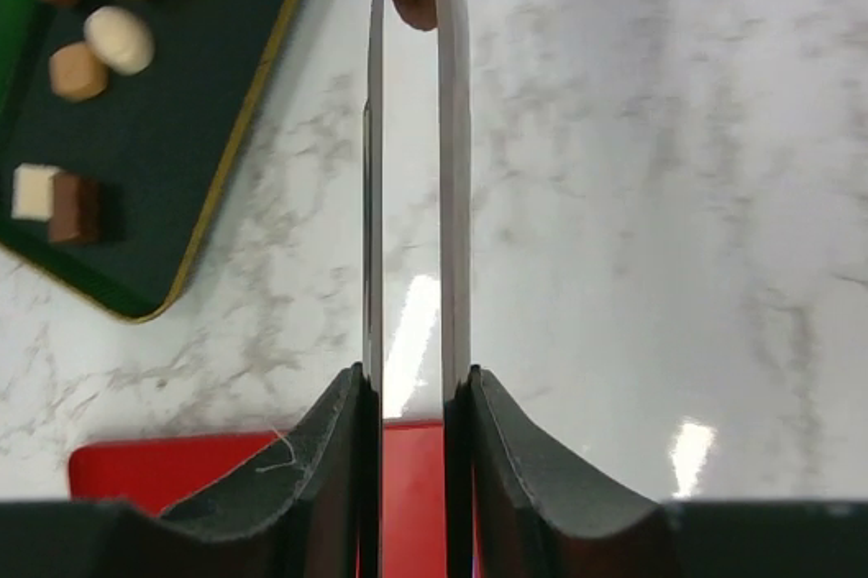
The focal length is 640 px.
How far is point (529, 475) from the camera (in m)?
0.086
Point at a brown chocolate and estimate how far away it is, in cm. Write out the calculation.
Location: (76, 194)
Opposite edges: (72, 242), (77, 174)
Apparent size = sqrt((77 - 72)**2 + (242 - 174)**2) = 68 px
Physical size ~ 3.5 cm
Depth = focal length * physical size / apparent size = 640 * 3.5 / 68 = 32.9 cm
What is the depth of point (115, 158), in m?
0.351
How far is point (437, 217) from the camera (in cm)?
30.0
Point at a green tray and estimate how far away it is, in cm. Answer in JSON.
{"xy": [159, 137], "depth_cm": 34.2}
